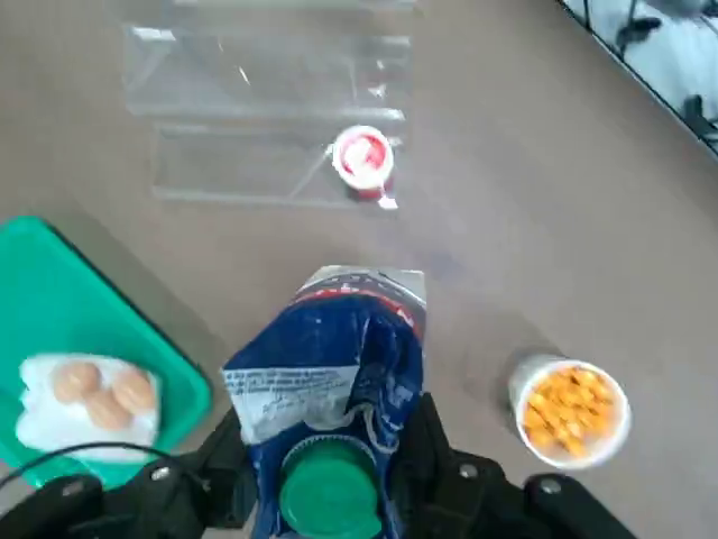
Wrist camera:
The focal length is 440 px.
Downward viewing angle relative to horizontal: 84 degrees
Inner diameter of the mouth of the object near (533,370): 0.11 m
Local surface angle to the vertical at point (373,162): 83 degrees
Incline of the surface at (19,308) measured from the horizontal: 3 degrees
